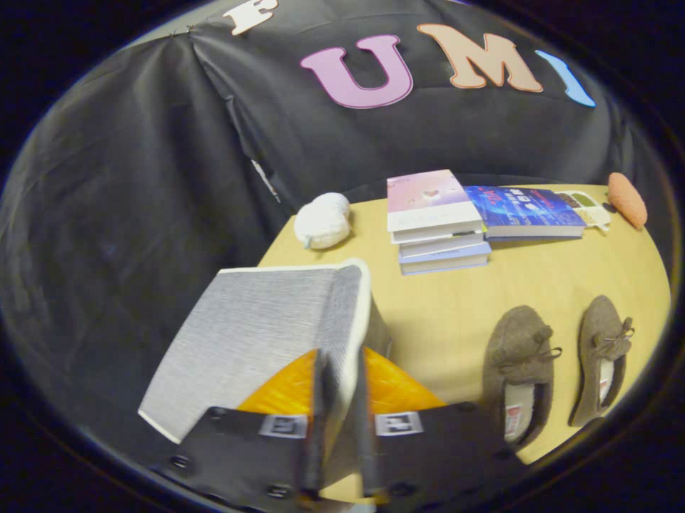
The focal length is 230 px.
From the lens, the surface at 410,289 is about 395 millimeters away.
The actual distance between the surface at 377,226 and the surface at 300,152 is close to 422 millimeters.
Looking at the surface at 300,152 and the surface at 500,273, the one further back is the surface at 300,152.
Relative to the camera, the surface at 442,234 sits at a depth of 368 millimeters.
